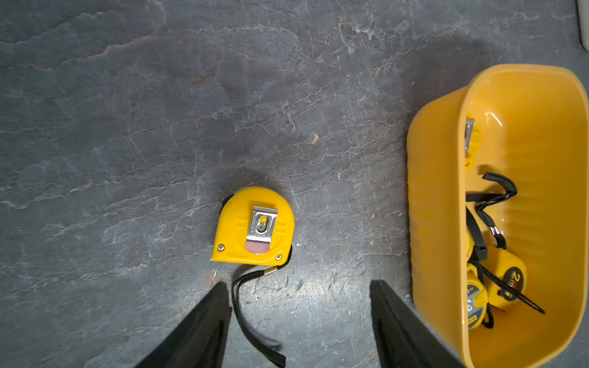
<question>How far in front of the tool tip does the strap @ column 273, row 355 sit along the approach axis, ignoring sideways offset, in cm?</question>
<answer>3.0cm.</answer>
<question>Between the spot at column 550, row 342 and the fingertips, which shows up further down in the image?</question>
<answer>The spot at column 550, row 342.</answer>
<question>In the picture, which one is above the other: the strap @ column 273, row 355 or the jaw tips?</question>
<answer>The jaw tips.</answer>
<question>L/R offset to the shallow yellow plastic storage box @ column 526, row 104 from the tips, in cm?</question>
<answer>Right: 23.2cm.</answer>
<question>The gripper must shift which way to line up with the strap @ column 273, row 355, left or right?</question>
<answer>Left.</answer>
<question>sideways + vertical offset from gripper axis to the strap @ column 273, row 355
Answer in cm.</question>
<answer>Left: 2.0cm, then down: 11.6cm.</answer>
